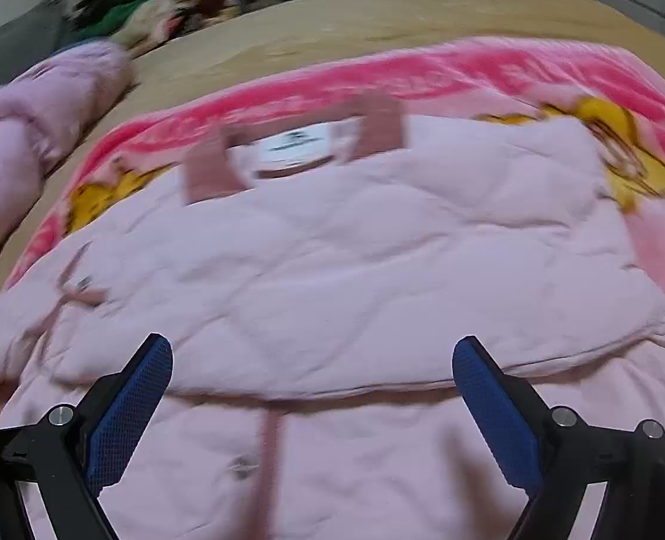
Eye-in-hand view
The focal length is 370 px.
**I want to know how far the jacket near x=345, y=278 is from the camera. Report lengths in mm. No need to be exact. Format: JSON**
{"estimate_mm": 210}

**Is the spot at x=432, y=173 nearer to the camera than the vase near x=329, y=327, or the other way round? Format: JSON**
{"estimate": null}

